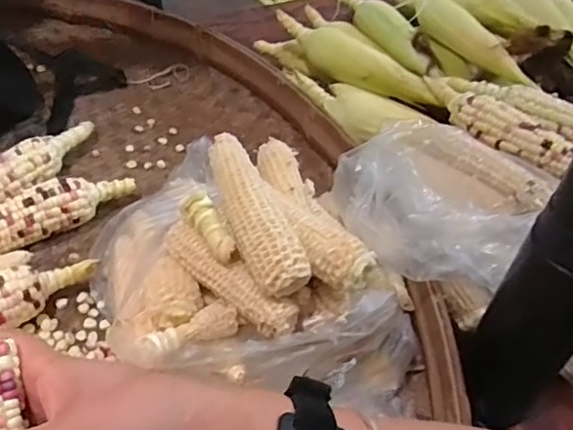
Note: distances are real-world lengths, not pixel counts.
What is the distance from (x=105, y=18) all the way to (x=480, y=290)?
0.610 meters

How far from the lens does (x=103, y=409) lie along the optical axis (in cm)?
24.5

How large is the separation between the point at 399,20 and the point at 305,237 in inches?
21.07

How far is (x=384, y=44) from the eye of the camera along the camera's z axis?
841 mm

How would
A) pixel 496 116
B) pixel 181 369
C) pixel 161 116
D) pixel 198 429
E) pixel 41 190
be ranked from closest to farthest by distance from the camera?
pixel 198 429 < pixel 181 369 < pixel 41 190 < pixel 496 116 < pixel 161 116

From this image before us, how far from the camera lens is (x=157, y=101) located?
29.40 inches

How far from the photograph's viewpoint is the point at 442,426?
1.026ft

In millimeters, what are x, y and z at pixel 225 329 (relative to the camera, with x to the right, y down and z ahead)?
(-42, 78, 385)

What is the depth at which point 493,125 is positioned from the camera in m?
0.636

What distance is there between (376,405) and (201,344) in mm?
161

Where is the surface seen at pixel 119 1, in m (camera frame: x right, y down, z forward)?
(-0.233, -0.297, 0.777)

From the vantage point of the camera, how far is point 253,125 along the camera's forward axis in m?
0.700

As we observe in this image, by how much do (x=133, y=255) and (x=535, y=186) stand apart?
14.02 inches

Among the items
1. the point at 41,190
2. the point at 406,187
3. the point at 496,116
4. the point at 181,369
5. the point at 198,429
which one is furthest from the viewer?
the point at 496,116

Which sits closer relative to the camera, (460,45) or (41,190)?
(41,190)

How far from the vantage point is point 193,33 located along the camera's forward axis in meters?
0.732

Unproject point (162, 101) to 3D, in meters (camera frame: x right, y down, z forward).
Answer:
(-0.165, -0.151, 0.747)

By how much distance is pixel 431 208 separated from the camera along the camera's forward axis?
446mm

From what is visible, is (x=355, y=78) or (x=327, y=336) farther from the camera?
(x=355, y=78)

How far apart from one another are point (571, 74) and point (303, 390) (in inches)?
31.32

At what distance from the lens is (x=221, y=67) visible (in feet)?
2.431

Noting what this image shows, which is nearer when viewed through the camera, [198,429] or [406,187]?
[198,429]

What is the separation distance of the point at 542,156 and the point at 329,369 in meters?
0.351
